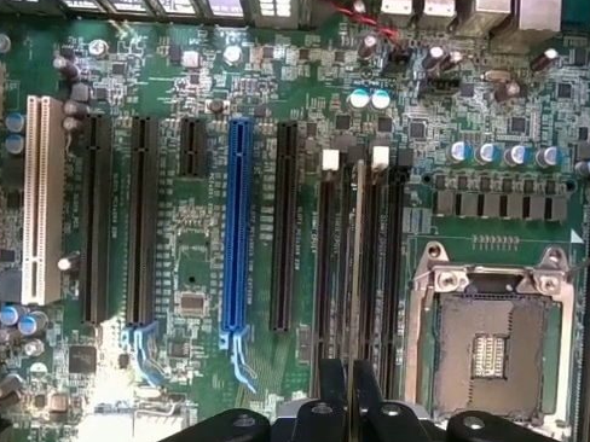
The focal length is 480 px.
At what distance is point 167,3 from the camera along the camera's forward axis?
0.641 ft

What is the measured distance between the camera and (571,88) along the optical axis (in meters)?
0.211

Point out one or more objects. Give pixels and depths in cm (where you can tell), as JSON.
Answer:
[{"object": "processor socket", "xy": [486, 344], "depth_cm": 21.1}, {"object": "ram", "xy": [354, 297]}]

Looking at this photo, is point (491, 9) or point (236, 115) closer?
point (491, 9)

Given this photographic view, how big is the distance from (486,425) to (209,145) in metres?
0.157

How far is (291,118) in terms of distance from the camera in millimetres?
211

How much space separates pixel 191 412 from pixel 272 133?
13.0cm

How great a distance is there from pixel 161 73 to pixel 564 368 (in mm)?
226

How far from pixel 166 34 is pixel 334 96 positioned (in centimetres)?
7.8

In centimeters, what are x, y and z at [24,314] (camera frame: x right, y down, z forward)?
(-11.7, 4.1, 20.7)

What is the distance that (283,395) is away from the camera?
213mm

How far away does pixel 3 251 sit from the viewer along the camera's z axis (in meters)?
0.210

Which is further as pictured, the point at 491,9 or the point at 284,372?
the point at 284,372

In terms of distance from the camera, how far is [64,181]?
0.686ft

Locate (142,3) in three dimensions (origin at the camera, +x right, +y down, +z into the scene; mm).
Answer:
(-62, -89, 196)

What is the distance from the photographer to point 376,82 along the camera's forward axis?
21.1 centimetres

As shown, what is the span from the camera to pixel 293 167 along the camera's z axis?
20.2cm
